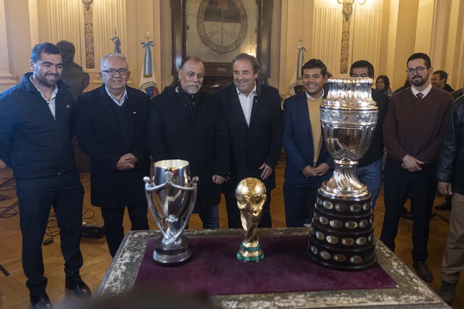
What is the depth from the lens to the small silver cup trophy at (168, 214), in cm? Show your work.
Edges: (168, 159), (180, 263)
Real size across the view ≈ 37.8 cm
Apparent size = √((180 − 168)² + (263 − 159)²) = 105 px
Focal length ≈ 390 px
Distance from the camera = focal length × real size / apparent size = 390 × 37.8 / 105 = 140.4 cm
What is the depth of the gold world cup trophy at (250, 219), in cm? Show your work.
Edges: (250, 177), (250, 261)
Real size across the view ≈ 30.3 cm
Apparent size = 261 − 177 = 84 px
Distance from the camera = focal length × real size / apparent size = 390 × 30.3 / 84 = 140.7 cm
